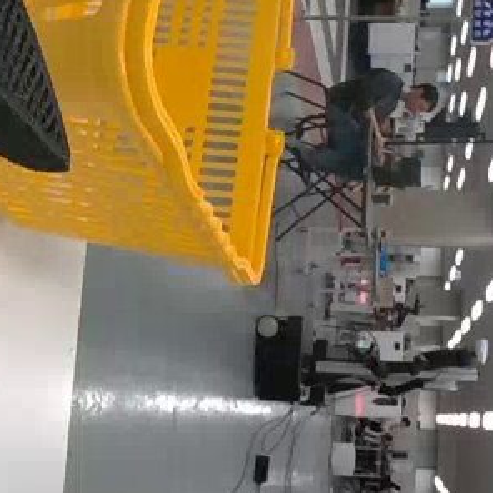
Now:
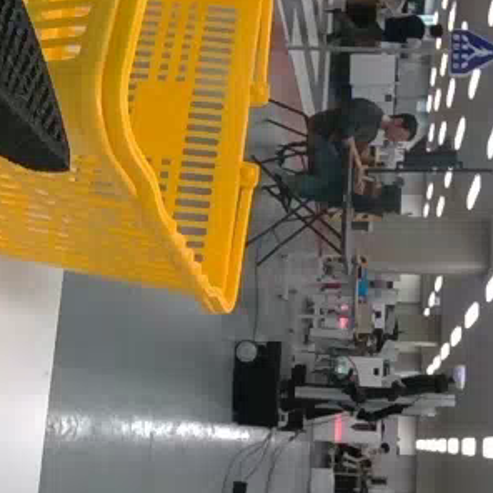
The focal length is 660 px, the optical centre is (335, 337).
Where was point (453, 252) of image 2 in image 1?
[475, 224]
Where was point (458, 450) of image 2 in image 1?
[479, 424]
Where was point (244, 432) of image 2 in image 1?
[266, 406]
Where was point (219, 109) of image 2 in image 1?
[243, 74]
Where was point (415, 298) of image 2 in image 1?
[436, 272]
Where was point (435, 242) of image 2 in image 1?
[456, 215]
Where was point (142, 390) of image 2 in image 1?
[165, 366]
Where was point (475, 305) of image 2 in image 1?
out of view
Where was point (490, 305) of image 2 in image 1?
out of view
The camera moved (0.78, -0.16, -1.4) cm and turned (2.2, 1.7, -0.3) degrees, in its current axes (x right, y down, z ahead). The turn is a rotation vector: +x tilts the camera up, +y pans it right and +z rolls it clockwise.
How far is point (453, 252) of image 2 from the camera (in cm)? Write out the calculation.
In image 1: (475, 224)
Lens distortion: small
Without the rotation = (475, 224) rotated by (-2.2, -1.7, 0.3) degrees = (454, 251)
Shift in x = 454 - 453 = 1 px, too small to triangulate
Depth by eye ≈ 715.0 cm
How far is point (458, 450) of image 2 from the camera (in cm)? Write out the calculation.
In image 1: (479, 424)
Lens distortion: small
Without the rotation = (479, 424) rotated by (-2.2, -1.7, 0.3) degrees = (459, 450)
Shift in x = 459 - 458 = 1 px, too small to triangulate
Depth by eye ≈ 829.9 cm
